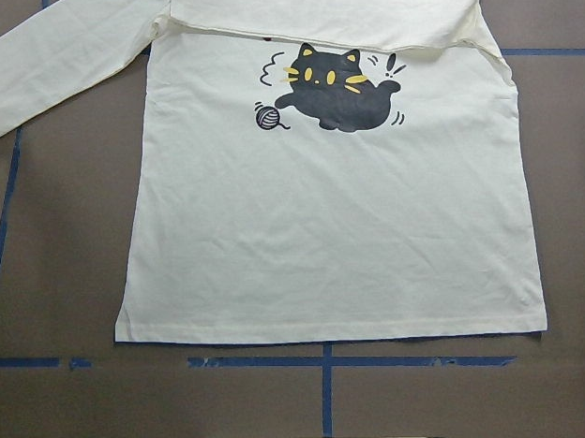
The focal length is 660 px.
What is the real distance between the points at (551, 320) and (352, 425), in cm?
25.9
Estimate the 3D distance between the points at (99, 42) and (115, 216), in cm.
24.6
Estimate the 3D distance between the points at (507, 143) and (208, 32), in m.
0.430
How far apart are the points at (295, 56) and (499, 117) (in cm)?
28.4
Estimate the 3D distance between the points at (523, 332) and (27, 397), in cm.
57.1
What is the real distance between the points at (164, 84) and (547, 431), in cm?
63.3
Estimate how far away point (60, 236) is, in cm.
80.3
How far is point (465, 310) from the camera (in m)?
0.778
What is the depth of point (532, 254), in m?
0.798
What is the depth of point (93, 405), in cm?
73.7
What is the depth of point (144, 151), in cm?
84.4
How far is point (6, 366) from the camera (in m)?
0.752
